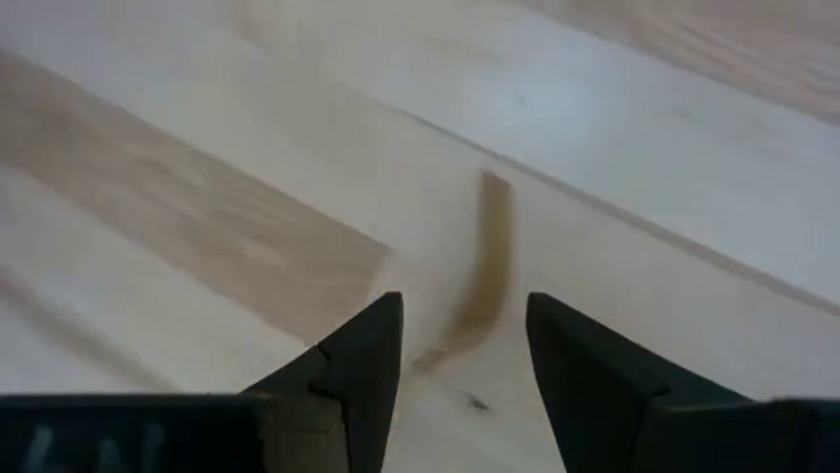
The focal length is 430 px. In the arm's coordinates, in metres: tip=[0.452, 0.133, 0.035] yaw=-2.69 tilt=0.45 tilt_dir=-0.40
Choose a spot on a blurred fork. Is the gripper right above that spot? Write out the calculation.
Blurred fork: pixel (486, 263)
Going straight down, the gripper lands at: (490, 292)
Error right in the picture ≈ -0.001 m
Error up in the picture ≈ 0.009 m
Picture right, in the arm's axes = (cos(yaw), sin(yaw)) = (cos(-2.69), sin(-2.69)) = (-0.900, -0.436)
Picture up, in the arm's axes = (-sin(yaw), cos(yaw)) = (0.436, -0.900)
Move = error right × picture right + error up × picture up = -0.001 × (-0.900, -0.436) + 0.009 × (0.436, -0.900) = (0.005, -0.008) m
New position = tip + move = (0.452, 0.133) + (0.005, -0.008) = (0.457, 0.125) m
Distance to move = √(0.005² + (-0.008)²) = 0.009 m
Lined up (within 0.02 m)? 0.009 < 0.02, so yes
